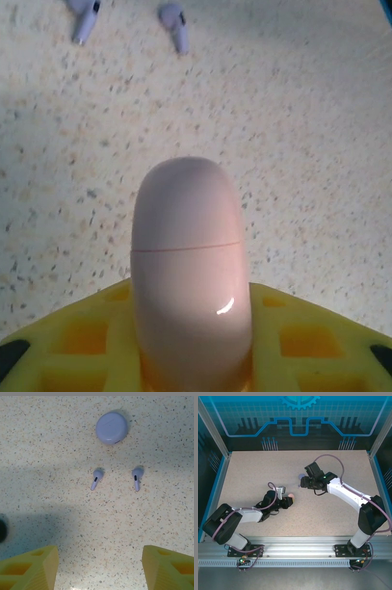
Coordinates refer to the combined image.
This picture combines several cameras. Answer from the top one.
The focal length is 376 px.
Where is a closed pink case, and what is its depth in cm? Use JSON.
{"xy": [192, 263], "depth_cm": 6.4}
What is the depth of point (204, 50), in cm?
25.3
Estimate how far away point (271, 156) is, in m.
0.260
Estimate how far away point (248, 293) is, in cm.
7.1
